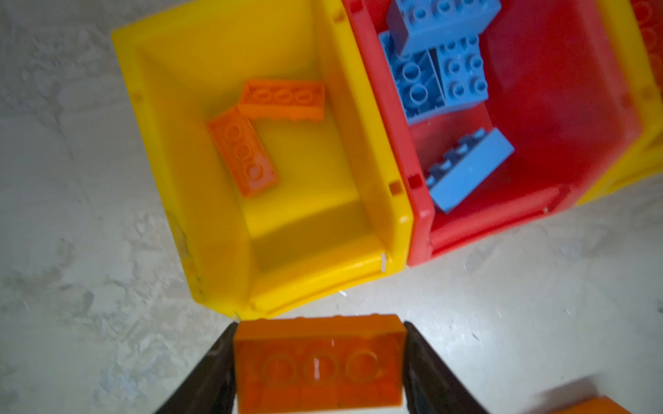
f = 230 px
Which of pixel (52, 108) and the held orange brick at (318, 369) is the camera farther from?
Pixel (52, 108)

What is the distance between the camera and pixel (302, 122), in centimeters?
About 19.6 centimeters

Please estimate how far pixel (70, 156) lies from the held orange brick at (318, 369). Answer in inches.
About 10.5 inches

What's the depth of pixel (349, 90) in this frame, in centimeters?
About 12.4 centimeters

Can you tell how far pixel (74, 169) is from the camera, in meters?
About 0.204 meters

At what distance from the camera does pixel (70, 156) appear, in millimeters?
About 204 millimeters

